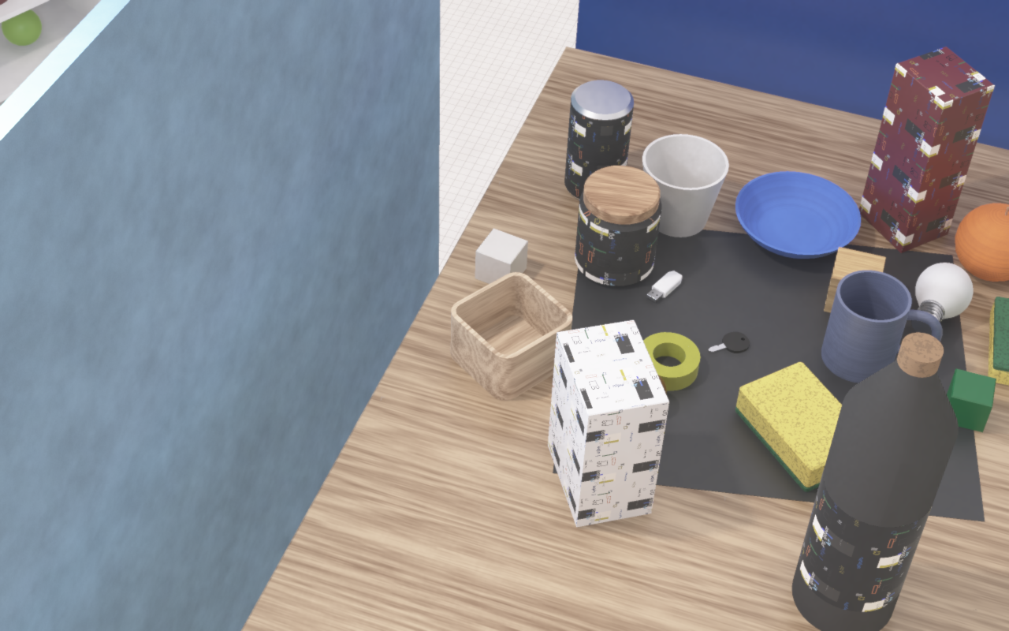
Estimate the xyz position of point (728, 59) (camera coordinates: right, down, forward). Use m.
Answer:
(0.277, -0.316, 1.943)

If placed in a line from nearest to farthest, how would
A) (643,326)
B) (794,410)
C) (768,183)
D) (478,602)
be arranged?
(478,602), (794,410), (643,326), (768,183)

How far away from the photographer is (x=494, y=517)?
4.613 ft

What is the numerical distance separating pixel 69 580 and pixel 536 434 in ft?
1.435

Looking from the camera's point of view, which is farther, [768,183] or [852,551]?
[768,183]

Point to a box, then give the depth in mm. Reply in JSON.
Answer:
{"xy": [606, 422], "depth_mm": 1304}

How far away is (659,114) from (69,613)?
0.865 meters

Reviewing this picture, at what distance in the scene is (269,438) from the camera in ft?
5.793

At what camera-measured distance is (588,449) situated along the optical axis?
4.346 ft

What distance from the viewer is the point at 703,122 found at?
1813 mm

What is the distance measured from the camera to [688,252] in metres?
1.657

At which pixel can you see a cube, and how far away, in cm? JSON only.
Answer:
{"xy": [971, 398], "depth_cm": 147.3}

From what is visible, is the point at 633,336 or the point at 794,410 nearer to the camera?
the point at 633,336

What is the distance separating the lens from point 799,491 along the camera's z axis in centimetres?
143.7

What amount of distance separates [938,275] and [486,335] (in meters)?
0.454

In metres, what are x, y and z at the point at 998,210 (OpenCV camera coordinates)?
(0.504, -0.107, 1.607)

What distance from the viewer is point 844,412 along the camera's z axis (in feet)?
3.914

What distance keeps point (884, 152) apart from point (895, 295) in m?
0.186

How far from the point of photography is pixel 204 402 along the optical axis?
1.554 meters
